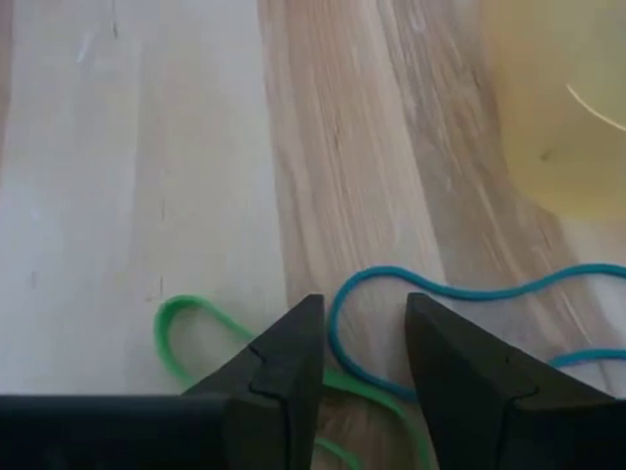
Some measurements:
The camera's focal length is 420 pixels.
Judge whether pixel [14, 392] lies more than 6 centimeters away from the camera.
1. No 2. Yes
2. Yes
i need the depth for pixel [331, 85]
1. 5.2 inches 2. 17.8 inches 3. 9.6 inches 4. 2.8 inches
1. 5.2 inches
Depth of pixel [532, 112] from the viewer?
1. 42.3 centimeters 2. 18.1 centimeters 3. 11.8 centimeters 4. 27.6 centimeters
3. 11.8 centimeters
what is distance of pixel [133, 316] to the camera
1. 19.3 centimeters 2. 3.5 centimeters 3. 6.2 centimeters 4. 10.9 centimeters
4. 10.9 centimeters
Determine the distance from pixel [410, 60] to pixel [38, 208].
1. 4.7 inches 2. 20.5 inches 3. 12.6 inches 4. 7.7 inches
1. 4.7 inches
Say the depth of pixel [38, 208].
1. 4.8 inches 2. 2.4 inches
1. 4.8 inches
